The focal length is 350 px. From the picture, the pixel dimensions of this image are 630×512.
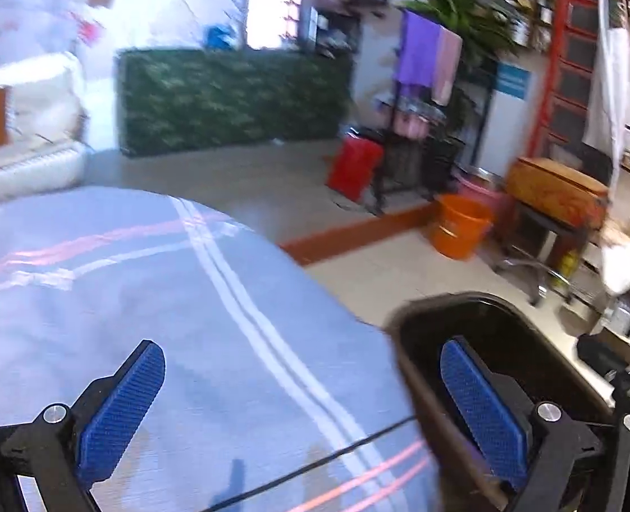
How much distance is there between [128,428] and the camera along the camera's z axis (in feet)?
0.252

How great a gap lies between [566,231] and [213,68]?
230.3 centimetres

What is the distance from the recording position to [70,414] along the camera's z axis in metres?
0.060

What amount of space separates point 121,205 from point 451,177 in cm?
206.5

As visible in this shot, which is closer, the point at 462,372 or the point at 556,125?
the point at 462,372

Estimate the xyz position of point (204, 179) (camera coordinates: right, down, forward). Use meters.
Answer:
(-0.617, -0.422, 1.823)

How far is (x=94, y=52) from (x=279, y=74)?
143.3cm

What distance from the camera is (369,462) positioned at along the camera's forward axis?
0.171m

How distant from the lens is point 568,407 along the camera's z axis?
30.1 cm

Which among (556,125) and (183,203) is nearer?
(183,203)

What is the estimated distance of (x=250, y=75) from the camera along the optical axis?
221.7 centimetres

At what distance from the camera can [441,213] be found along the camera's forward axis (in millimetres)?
1708

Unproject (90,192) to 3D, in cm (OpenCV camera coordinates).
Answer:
(-34.5, -9.5, 44.3)

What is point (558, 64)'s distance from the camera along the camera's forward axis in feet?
4.436

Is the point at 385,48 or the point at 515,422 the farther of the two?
the point at 385,48

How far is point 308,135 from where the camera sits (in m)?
2.755

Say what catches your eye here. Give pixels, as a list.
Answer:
- thin black cable [270, 485]

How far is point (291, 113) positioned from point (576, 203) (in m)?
2.130
